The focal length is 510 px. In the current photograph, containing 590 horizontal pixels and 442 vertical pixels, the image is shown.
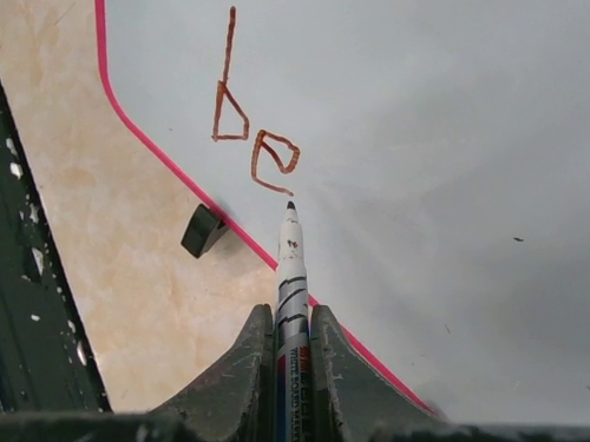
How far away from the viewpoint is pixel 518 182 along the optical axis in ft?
0.47

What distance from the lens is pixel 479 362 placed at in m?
0.19

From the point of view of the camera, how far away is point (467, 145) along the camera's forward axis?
5.90 inches

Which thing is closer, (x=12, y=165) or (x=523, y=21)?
(x=523, y=21)

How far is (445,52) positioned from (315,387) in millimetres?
98

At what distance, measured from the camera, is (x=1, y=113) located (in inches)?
13.42

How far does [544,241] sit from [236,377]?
0.10 meters

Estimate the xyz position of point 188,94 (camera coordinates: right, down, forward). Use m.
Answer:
(-0.047, -0.056, 0.232)

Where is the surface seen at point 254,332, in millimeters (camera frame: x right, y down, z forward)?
(-9, 25, 115)

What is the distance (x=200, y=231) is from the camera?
0.855 ft

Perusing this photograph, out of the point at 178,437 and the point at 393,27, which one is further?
the point at 393,27

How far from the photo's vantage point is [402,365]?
22.9 centimetres

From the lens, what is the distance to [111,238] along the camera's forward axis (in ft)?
1.03

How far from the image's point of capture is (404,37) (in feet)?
0.48

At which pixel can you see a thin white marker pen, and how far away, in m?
[288,261], 0.157 m

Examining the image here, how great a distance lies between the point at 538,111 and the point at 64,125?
28.9cm

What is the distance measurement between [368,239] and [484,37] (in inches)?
3.56
